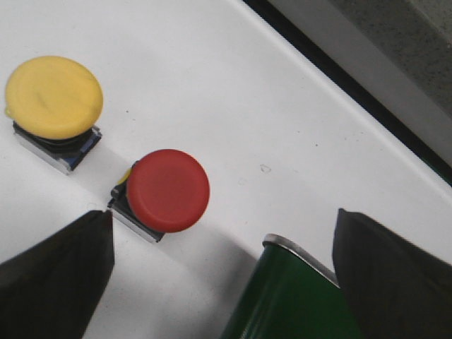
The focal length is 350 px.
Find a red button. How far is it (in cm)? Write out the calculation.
Position in the image: (168, 190)
Endpoints: (138, 161), (198, 220)
Apparent size = √((198 - 138)² + (220 - 161)²) = 84 px
Physical size ≈ 3.9 cm
Distance from the camera = focal length · physical size / apparent size = 350 · 3.9 / 84 = 16.2 cm
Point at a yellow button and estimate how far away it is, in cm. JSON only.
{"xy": [54, 96], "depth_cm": 15.1}
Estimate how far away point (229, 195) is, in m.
0.25
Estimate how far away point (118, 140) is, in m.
0.23
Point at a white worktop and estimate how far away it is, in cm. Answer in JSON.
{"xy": [212, 85], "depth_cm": 27.3}
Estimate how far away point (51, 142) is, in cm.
17.5
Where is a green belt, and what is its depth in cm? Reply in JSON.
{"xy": [289, 297], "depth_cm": 17.4}
